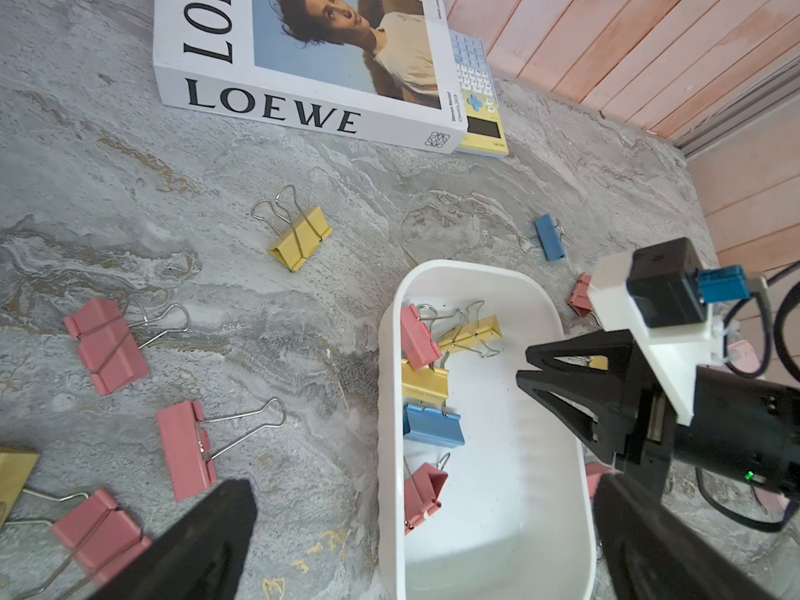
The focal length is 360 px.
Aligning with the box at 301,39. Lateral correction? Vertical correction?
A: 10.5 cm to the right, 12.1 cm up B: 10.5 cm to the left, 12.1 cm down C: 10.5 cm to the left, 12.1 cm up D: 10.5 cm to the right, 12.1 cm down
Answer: C
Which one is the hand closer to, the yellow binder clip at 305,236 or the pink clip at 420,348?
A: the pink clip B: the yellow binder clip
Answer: A
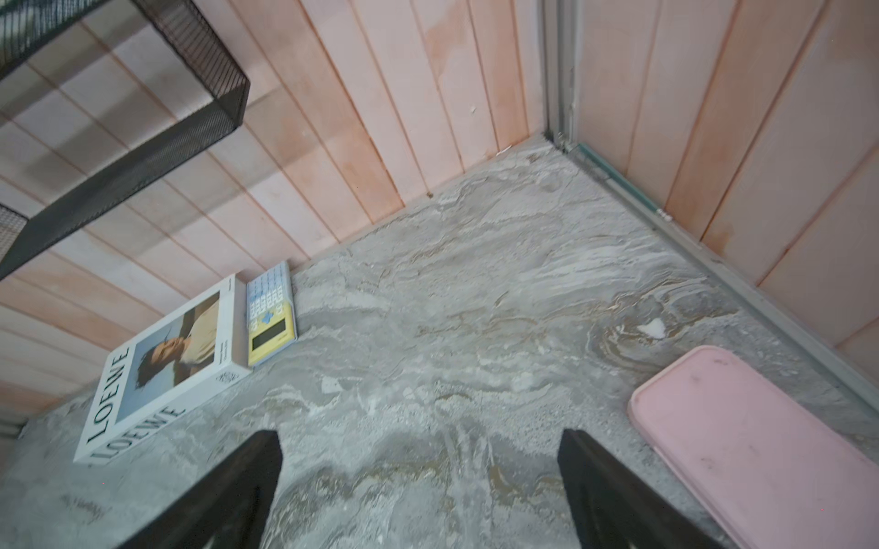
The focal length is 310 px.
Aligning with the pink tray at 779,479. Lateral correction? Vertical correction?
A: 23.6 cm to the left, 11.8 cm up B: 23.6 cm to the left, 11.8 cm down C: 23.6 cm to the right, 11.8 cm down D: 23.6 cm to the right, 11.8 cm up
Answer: C
